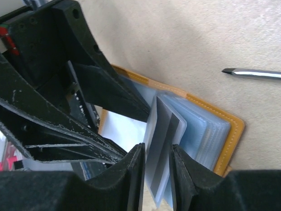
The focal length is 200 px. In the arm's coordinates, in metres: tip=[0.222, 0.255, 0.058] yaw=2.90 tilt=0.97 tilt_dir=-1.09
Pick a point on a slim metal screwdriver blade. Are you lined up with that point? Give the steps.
Slim metal screwdriver blade: pixel (280, 76)
Going straight down, the gripper lands at: (172, 134)
Gap right in the picture ≈ 0.070 m
Gap up in the picture ≈ 0.048 m
Picture right, in the arm's axes = (cos(yaw), sin(yaw)) = (cos(2.90), sin(2.90)) = (-0.971, 0.239)
Picture up, in the arm's axes = (-sin(yaw), cos(yaw)) = (-0.239, -0.971)
Move = gap right · picture right + gap up · picture up = 0.070 · (-0.971, 0.239) + 0.048 · (-0.239, -0.971) = (-0.079, -0.030) m
Target = tip + move = (0.222, 0.255) + (-0.079, -0.030) = (0.143, 0.225) m
Distance to move = √((-0.079)² + (-0.030)²) = 0.085 m
Lined up (within 0.02 m)? 0.085 ≥ 0.02, so no
